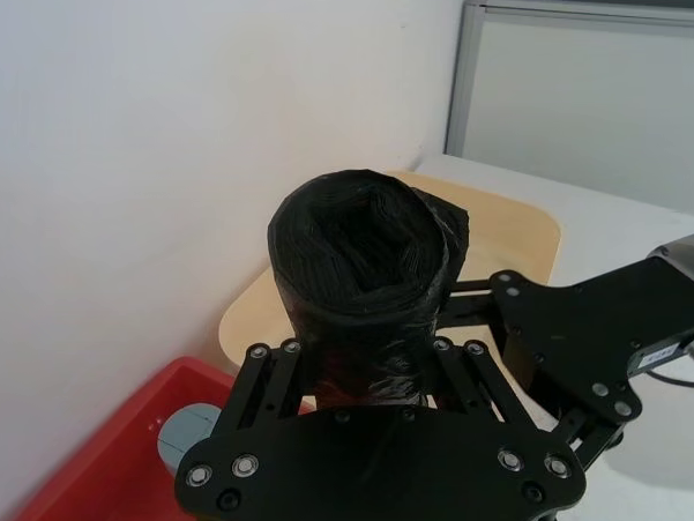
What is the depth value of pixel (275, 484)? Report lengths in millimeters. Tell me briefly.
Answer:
103 mm or so.
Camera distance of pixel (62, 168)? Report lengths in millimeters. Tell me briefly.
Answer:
About 262 mm from the camera.
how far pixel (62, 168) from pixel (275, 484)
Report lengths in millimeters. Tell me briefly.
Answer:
I'd say 241 mm.
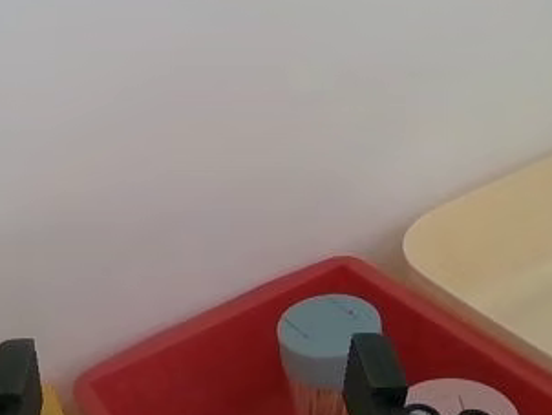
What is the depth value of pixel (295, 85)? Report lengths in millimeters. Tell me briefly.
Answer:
402 mm or so.
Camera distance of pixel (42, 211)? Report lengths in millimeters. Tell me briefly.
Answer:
About 340 mm from the camera.
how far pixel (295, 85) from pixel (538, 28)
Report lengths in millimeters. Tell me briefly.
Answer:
I'd say 176 mm.
